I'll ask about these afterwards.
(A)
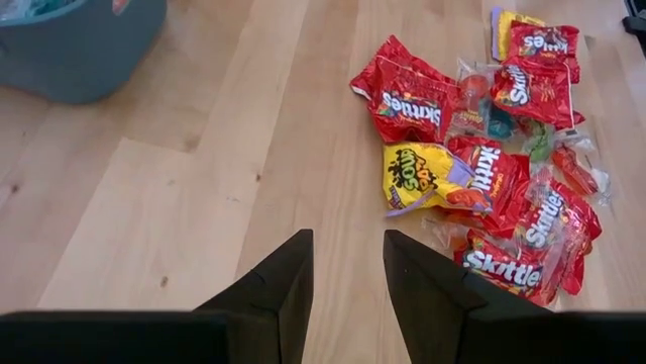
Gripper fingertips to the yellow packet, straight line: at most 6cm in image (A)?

no

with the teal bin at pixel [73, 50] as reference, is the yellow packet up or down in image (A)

down

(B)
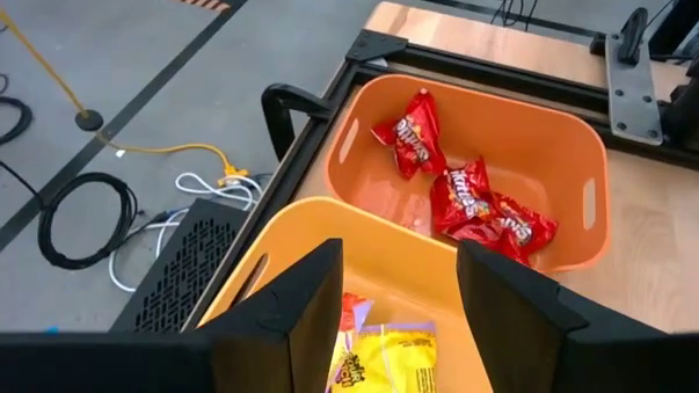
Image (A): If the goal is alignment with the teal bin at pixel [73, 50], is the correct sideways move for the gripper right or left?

left

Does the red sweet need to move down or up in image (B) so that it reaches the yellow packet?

down

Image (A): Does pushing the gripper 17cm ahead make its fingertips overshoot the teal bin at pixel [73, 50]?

yes

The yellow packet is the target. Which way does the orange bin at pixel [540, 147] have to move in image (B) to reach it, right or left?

left

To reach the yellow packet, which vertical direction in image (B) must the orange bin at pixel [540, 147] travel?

down

